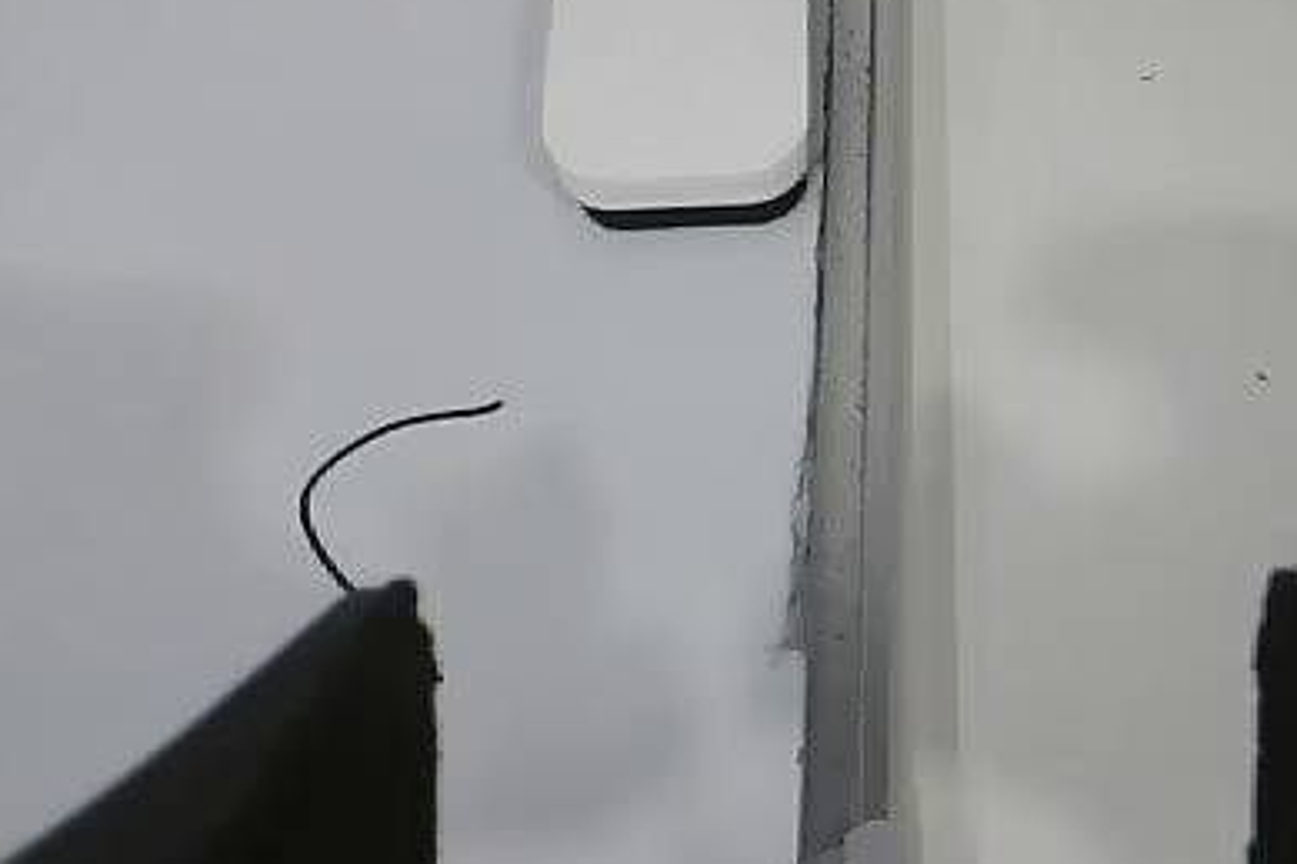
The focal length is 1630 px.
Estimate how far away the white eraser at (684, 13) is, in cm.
39.3
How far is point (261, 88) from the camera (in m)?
0.419
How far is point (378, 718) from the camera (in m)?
0.108
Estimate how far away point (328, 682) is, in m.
0.100
